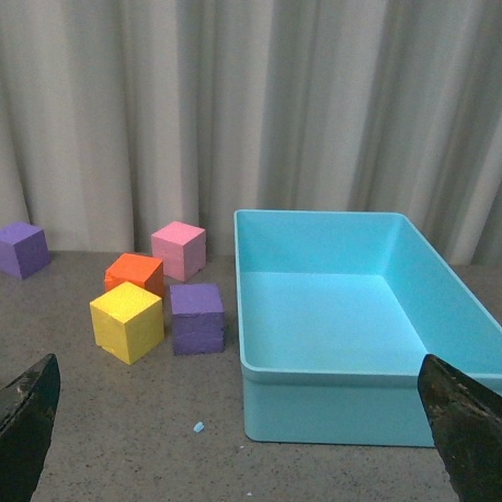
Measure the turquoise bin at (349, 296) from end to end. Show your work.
Real size ≈ 27.4 cm
Endpoints: (239, 328), (501, 328)
Size in pixels = 501 - 239 = 262 px
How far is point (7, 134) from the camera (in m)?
0.646
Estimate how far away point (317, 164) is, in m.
0.686
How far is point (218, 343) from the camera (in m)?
0.505
